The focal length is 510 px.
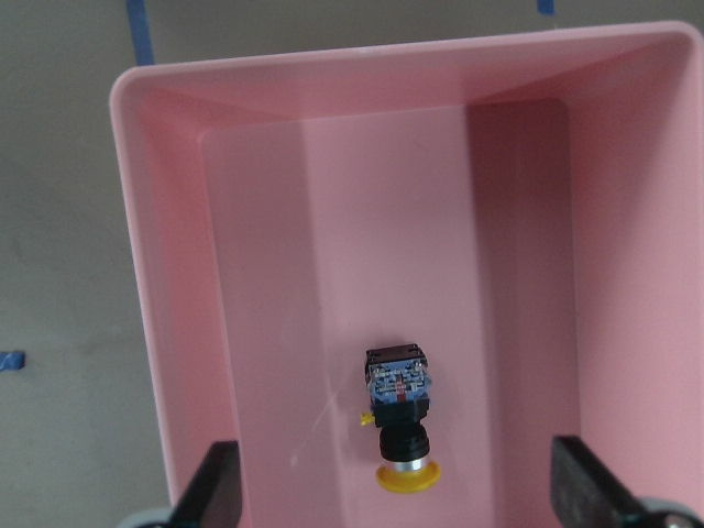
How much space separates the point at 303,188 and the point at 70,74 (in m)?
0.14

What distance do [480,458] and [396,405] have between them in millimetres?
83

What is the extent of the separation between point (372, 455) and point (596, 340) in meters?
0.15

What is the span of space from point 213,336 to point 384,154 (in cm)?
14.3

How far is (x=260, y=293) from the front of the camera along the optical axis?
0.993 feet

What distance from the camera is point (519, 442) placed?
1.069 feet

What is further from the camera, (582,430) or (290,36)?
(582,430)

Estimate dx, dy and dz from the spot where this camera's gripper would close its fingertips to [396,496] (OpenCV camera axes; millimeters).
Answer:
(15, 89, 165)

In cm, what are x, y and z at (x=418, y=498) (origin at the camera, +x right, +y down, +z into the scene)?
(4.2, 14.9, 32.7)

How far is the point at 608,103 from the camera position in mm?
266

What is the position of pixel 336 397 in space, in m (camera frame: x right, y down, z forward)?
(-0.010, 0.081, 0.314)

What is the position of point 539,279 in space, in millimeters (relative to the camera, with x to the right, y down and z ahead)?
(114, 9, 313)

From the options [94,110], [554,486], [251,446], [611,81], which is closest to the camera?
[554,486]

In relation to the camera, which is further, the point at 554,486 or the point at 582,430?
the point at 582,430

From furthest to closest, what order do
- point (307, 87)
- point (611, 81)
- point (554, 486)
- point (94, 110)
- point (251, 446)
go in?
point (251, 446) > point (94, 110) > point (611, 81) > point (307, 87) > point (554, 486)

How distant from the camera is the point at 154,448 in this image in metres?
0.32

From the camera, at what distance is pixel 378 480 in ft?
0.97

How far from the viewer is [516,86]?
0.27 m

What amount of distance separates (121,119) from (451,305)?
205 millimetres

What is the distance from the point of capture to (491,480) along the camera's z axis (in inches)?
12.92

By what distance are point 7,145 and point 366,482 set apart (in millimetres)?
293

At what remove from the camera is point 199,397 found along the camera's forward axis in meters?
0.25

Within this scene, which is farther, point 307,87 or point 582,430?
point 582,430

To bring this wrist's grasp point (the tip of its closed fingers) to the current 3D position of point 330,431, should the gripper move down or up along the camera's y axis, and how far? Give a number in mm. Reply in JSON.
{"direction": "down", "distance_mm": 45}

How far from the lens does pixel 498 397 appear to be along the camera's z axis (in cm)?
32.1

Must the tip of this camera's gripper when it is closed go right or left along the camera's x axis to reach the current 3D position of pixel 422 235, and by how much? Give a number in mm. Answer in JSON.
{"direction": "right", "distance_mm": 30}

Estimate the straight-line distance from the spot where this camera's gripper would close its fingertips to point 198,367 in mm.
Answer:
128
